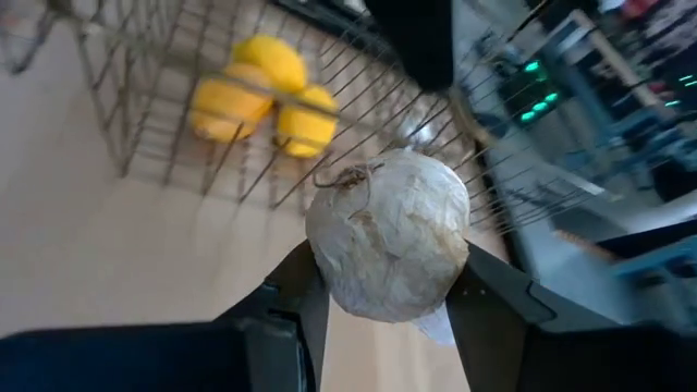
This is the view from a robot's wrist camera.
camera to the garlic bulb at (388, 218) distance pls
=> About 8.0 cm
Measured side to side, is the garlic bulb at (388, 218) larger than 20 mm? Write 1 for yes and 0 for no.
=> 1
